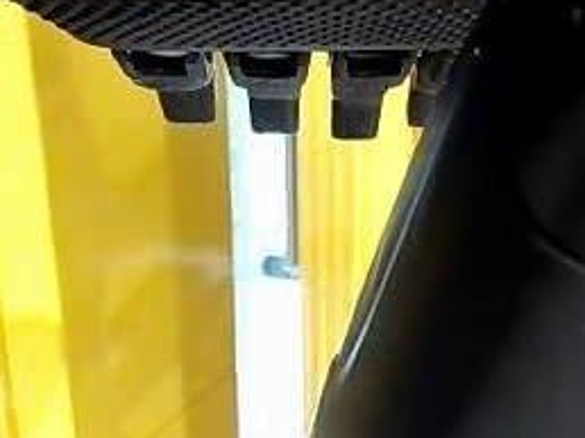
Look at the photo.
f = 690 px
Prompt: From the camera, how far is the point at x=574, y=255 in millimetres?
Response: Approximately 49mm

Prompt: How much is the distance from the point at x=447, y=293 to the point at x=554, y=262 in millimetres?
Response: Approximately 9mm

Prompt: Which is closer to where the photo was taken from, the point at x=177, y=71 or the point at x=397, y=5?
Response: The point at x=397, y=5

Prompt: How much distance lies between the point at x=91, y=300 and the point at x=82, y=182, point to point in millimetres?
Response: Approximately 135mm

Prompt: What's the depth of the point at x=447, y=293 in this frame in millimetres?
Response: Approximately 56mm

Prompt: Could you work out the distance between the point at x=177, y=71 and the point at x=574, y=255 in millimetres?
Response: Approximately 120mm

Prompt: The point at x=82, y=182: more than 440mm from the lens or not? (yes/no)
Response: Yes

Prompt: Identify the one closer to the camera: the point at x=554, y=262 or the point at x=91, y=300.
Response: The point at x=554, y=262

